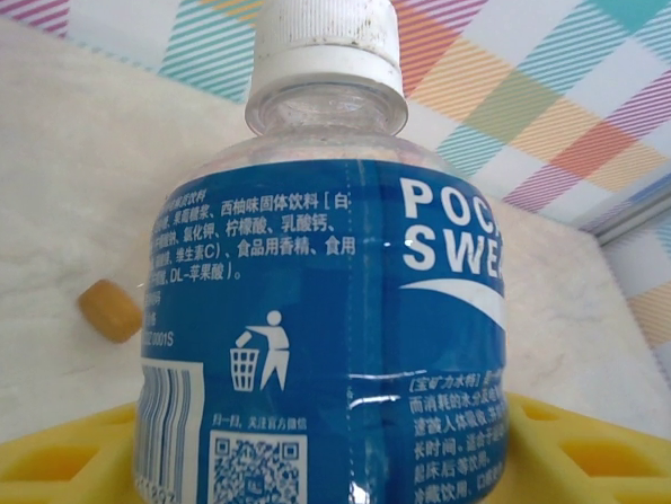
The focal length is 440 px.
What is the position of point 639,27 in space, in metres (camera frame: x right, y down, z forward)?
(0.327, -0.241, 0.480)

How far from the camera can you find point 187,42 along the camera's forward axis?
1.416ft

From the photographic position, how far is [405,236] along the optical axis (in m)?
0.065

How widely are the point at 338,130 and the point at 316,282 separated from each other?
0.030 meters

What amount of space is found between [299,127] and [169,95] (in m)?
0.407

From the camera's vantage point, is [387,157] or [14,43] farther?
[14,43]

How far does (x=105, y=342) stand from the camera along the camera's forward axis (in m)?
0.285

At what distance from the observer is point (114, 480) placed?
0.062 metres

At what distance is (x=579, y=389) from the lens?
0.537 metres

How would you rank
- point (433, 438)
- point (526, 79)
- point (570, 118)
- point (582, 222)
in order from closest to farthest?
1. point (433, 438)
2. point (526, 79)
3. point (570, 118)
4. point (582, 222)

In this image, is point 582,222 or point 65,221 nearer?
point 65,221

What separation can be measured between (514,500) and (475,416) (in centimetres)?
1.9

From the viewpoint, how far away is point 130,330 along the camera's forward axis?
28.4 centimetres

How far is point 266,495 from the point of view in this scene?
5.5cm

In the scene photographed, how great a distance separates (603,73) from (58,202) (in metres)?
0.588

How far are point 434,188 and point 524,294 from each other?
565mm

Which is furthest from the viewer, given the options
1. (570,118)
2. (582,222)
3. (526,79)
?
(582,222)

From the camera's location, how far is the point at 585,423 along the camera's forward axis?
7.6 cm

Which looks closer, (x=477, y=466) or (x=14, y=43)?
(x=477, y=466)

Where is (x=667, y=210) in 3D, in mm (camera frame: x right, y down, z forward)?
(544, -68, 735)

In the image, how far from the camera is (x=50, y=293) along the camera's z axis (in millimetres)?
282

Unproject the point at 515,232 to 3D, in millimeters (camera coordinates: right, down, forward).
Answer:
(265, -28, 656)

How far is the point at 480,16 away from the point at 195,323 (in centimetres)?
48.8
